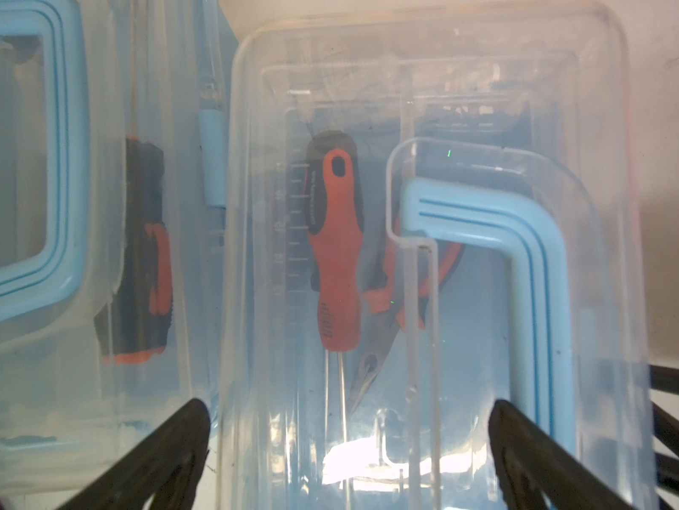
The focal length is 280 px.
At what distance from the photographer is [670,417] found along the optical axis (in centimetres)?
11.9

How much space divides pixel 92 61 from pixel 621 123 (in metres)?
0.33

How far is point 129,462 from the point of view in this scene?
70 mm

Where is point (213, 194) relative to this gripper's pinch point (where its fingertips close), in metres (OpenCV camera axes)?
(-0.066, -0.078, 0.048)

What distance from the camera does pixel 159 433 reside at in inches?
3.10

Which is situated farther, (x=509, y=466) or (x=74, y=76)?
(x=74, y=76)

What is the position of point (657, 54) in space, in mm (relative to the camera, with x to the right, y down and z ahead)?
(247, -146, 209)

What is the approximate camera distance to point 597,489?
5.8 centimetres

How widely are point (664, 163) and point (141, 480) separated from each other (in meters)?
0.34

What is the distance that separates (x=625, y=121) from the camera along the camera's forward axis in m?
0.21

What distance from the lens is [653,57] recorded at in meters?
0.21

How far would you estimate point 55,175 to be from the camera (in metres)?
0.11

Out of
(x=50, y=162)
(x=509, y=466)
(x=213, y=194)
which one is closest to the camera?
(x=509, y=466)

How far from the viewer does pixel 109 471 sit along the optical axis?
68mm

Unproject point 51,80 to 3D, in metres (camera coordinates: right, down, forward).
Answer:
(-0.108, -0.061, 0.110)

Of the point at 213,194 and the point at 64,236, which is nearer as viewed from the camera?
the point at 64,236

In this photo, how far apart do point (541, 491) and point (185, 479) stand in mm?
97

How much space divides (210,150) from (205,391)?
113 millimetres

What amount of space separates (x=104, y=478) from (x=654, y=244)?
318 mm

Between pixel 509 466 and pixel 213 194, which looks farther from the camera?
pixel 213 194

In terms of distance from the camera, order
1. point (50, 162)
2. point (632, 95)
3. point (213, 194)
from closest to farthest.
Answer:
point (50, 162)
point (213, 194)
point (632, 95)

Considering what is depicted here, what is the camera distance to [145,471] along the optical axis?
0.228 feet

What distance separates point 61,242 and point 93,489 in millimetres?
85

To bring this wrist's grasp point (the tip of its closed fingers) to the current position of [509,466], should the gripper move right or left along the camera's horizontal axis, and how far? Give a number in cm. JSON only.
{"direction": "right", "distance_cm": 4.6}

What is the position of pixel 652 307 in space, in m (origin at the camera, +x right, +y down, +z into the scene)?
(0.226, 0.036, 0.196)

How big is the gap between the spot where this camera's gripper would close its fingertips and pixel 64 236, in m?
0.12
